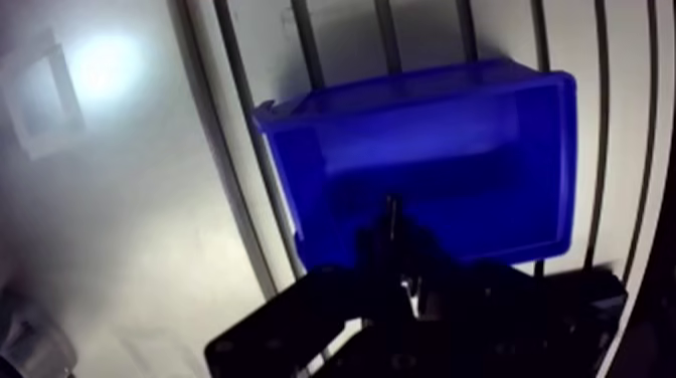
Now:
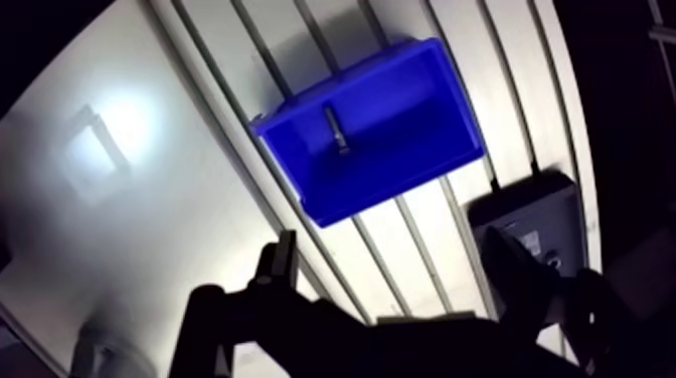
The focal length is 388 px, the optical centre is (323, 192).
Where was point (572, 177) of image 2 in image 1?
[621, 281]
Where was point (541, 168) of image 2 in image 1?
[594, 263]
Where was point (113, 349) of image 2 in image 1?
[32, 323]
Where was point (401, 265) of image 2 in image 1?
hidden
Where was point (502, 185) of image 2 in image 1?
[547, 272]
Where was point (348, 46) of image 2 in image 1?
[423, 43]
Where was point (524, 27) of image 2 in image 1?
[639, 94]
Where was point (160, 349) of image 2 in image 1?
[84, 337]
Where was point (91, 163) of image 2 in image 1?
[40, 105]
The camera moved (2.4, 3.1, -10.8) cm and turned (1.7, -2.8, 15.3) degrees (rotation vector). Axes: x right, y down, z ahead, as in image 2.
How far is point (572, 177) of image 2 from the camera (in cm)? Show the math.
Same point in image 1: (621, 281)
Lens distortion: too large to triangulate
Depth ~ 36.9 cm
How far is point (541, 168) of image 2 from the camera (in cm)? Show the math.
Same point in image 1: (594, 263)
Lens distortion: too large to triangulate
Depth ~ 36.8 cm
